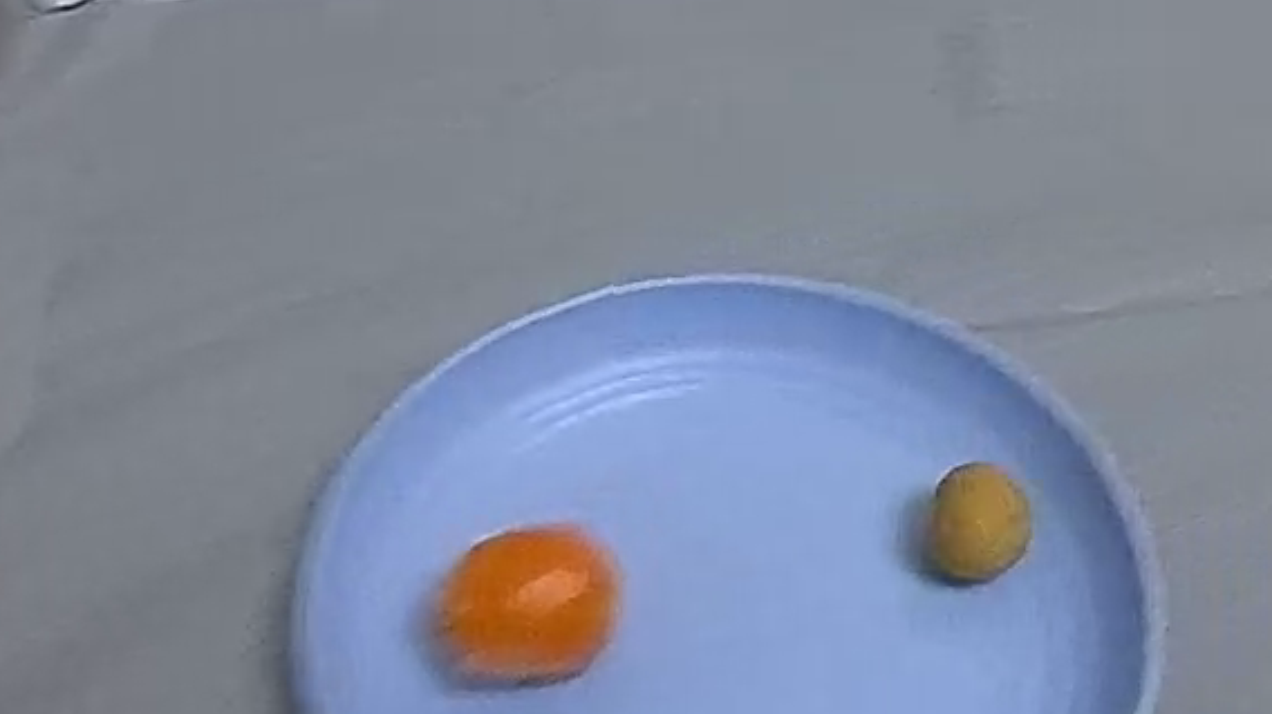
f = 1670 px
Tell me the distance from the camera to the yellow fruit @ 975,506. Use millimeters. Tell me briefly.
Somewhere near 397 millimeters.

Does the orange fruit @ 527,609 surpass 60 millimeters in width?
No

